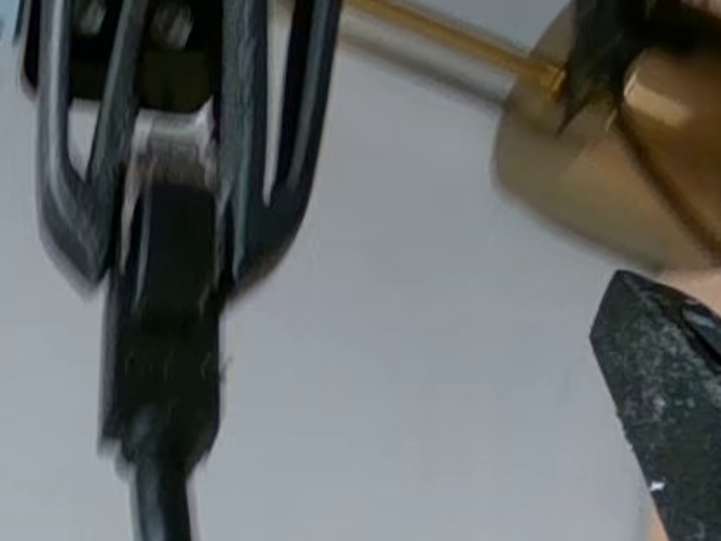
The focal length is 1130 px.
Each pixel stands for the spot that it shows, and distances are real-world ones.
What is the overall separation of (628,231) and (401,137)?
0.425 feet

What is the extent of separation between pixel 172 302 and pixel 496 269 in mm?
542

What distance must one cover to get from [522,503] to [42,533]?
24.9 cm

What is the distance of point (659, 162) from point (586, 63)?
6.2 cm

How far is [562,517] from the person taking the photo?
59.9cm

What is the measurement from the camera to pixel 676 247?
0.641 m

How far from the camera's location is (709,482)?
114 mm

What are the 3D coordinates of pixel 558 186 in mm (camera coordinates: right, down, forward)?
(96, -42, 632)

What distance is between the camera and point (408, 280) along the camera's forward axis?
62.1cm

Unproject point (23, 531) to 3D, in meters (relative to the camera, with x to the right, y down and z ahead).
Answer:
(-0.143, 0.111, 0.456)

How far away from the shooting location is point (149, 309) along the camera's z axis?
118 millimetres

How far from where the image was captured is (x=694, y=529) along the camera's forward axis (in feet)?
0.381

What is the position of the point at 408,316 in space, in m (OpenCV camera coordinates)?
(0.020, 0.025, 0.610)

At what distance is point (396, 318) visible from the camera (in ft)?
1.985

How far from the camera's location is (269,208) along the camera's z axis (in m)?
0.131

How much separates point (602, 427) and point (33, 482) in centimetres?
31.4

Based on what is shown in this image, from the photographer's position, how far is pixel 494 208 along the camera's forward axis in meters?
0.673

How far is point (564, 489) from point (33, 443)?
0.911ft
